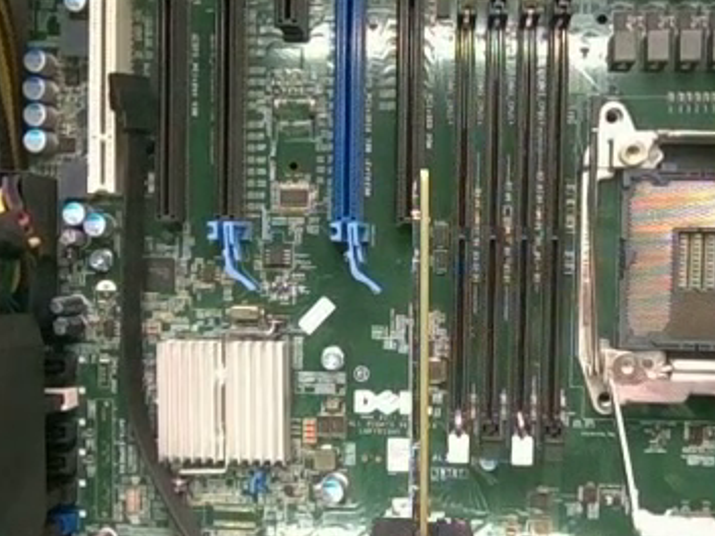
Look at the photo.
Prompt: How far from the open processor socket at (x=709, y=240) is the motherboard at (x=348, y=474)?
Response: 145 mm.

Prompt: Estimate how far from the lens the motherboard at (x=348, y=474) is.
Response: 275 mm.

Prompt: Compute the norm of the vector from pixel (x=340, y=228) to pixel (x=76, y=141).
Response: 101 mm.

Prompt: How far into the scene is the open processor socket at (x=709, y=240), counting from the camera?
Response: 259 mm.

